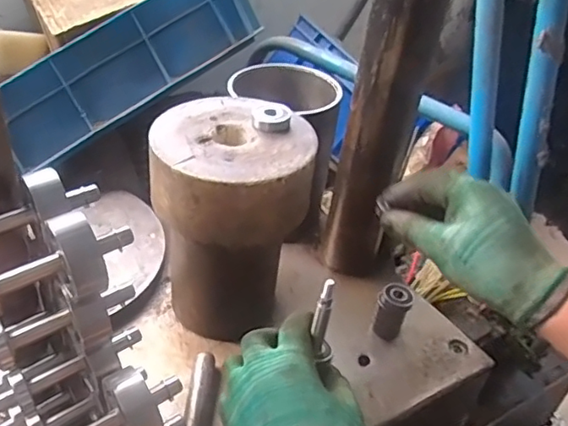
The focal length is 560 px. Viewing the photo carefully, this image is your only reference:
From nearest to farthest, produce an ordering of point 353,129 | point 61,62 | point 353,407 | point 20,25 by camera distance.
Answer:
point 353,407 < point 353,129 < point 61,62 < point 20,25

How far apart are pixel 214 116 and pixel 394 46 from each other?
0.564 ft

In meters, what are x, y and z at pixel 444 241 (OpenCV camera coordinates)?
(0.122, 0.022, 0.470)

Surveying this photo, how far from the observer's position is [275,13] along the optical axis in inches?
44.45

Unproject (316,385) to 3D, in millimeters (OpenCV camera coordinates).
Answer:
(22, 126, 424)

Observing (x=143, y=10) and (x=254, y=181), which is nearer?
(x=254, y=181)

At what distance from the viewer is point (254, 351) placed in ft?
1.505

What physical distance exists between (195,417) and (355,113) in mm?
332

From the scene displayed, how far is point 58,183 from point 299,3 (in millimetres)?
856

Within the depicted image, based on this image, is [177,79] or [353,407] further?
[177,79]

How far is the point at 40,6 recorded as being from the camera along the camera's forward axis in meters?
0.664

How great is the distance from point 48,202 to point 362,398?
368 mm

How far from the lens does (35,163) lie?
679 millimetres

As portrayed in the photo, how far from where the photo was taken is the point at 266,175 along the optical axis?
1.478ft

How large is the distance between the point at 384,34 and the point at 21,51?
20.31 inches

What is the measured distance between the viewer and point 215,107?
20.91 inches

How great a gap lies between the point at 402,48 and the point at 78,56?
39.8 centimetres

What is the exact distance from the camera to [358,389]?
57.1 centimetres

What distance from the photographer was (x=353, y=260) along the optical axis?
684 millimetres

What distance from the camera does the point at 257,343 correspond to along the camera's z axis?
46.2cm

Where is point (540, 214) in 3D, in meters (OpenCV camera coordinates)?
(0.664, 0.001, 1.628)

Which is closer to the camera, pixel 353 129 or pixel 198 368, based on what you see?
pixel 198 368

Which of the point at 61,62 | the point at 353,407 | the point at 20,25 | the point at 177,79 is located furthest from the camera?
the point at 20,25
